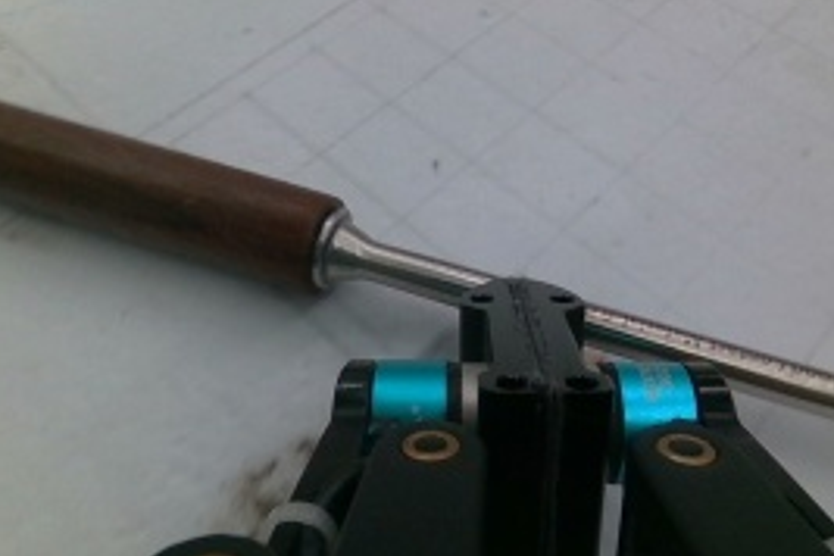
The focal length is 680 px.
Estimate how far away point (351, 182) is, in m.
0.13
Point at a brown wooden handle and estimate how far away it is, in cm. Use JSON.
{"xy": [198, 207], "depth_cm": 11.6}
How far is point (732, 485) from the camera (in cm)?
6.4
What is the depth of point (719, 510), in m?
0.06
